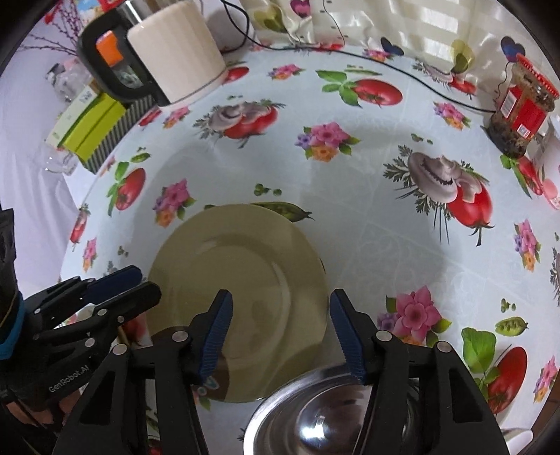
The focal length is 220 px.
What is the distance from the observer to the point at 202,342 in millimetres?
75

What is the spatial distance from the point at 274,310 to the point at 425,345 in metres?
0.114

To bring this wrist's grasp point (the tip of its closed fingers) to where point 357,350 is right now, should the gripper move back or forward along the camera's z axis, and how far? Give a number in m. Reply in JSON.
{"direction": "back", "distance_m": 0.057}

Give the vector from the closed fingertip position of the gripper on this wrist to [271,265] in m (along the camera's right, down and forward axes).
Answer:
(-0.007, -0.018, 0.020)

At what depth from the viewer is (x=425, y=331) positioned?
11.7 cm

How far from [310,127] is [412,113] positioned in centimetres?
12.5

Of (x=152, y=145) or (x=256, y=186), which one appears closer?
(x=256, y=186)

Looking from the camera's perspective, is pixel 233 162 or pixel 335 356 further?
pixel 233 162

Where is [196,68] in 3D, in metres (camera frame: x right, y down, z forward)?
(-0.126, -0.260, 0.234)

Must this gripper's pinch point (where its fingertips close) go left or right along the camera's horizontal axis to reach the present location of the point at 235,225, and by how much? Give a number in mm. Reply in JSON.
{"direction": "left", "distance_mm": 35}

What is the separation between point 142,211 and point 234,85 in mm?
231

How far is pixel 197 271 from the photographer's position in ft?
0.539

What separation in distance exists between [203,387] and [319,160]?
8.17 inches

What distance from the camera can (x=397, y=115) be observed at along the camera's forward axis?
0.603 feet

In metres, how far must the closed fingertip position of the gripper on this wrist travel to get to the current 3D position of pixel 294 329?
0.023

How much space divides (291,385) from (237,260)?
9.6 centimetres

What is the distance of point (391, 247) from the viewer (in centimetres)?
14.4

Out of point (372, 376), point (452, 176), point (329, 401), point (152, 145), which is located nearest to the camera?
point (372, 376)

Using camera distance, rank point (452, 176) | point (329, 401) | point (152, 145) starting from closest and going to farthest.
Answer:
point (329, 401) → point (452, 176) → point (152, 145)

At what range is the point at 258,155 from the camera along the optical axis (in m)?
0.201

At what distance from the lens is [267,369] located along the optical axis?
0.397ft

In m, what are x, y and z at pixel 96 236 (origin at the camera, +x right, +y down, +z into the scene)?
(-0.271, -0.002, 0.235)

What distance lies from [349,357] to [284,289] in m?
0.069

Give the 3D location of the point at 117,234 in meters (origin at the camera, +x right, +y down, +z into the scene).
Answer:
(-0.207, -0.005, 0.220)

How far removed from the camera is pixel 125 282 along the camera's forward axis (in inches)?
5.87

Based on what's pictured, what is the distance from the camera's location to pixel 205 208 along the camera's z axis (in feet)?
0.636
